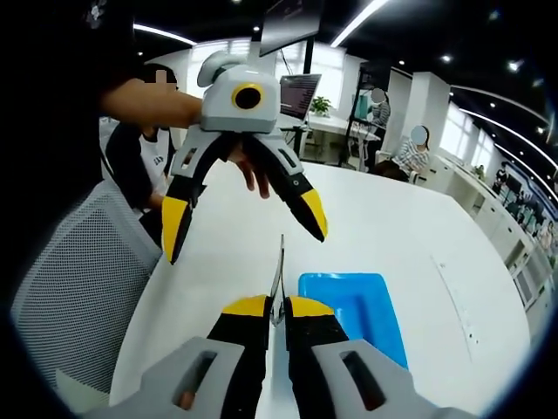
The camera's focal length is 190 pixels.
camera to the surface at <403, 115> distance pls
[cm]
317.9
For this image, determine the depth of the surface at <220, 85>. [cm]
12.1
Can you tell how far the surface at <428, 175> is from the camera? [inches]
116.9
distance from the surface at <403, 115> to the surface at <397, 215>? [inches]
172.3
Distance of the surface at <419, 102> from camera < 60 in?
no
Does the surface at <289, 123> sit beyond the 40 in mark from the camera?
no
